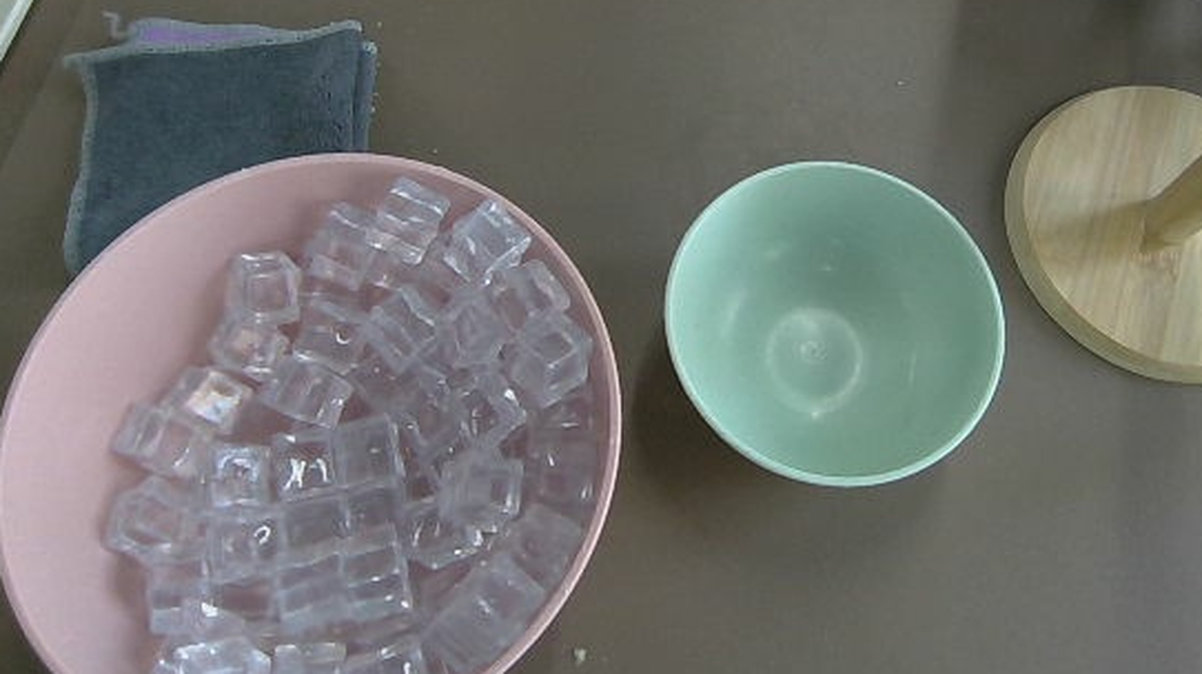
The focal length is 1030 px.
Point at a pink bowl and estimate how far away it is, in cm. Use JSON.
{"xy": [129, 324], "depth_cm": 36.8}
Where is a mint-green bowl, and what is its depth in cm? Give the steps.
Pixel: (832, 313)
Edges: (666, 323), (1001, 323)
Size in pixels = 1001 - 666 = 335 px
Actual size: about 13.3 cm
Depth = focal length * actual size / size in pixels = 1030 * 13.3 / 335 = 40.9 cm
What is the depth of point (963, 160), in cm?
50.2
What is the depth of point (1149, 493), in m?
0.44
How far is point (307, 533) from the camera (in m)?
0.37
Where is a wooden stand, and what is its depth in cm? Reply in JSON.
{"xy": [1158, 211], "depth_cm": 46.9}
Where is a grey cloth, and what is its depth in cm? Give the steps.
Pixel: (194, 103)
Edges: (81, 157), (362, 37)
Size in pixels = sqrt((362 - 81)^2 + (157 - 37)^2) = 306 px
Actual size: about 13.5 cm
Depth = focal length * actual size / size in pixels = 1030 * 13.5 / 306 = 45.4 cm
